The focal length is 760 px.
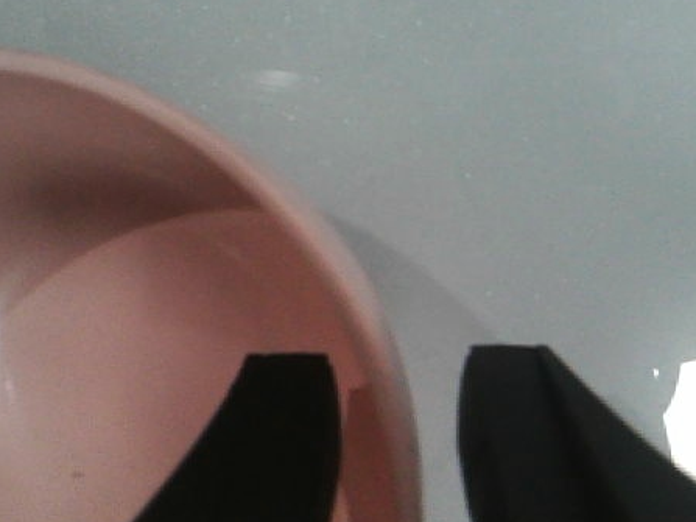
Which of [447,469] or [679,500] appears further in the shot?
[447,469]

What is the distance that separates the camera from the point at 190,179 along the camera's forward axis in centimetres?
14.0

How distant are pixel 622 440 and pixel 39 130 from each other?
10.2 cm

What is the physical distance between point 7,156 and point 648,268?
0.121 meters

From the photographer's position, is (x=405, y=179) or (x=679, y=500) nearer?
(x=679, y=500)

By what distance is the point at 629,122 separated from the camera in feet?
0.477

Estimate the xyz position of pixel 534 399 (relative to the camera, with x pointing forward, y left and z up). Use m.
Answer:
(0.094, -0.023, -0.017)

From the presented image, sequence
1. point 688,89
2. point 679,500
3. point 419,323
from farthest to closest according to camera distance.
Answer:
point 419,323 → point 688,89 → point 679,500

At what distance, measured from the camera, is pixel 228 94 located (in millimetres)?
163

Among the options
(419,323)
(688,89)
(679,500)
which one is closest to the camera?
(679,500)

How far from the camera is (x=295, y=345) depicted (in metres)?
0.148

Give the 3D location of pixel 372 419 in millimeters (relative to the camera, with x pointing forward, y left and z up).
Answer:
(144, -5, -29)

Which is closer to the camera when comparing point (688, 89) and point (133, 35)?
point (688, 89)

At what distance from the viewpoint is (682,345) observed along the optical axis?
151mm

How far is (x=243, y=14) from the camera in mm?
159

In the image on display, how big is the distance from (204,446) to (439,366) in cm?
8.4

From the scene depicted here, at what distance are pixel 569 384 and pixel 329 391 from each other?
0.099 ft

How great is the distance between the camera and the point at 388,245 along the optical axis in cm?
16.2

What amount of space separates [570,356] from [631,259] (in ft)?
0.076

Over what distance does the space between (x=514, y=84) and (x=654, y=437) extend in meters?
0.076

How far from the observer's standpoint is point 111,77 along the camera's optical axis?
16.5cm

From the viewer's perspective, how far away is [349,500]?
14.0 centimetres

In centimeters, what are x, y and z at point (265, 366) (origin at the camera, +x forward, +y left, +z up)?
(10.4, 1.1, -1.4)
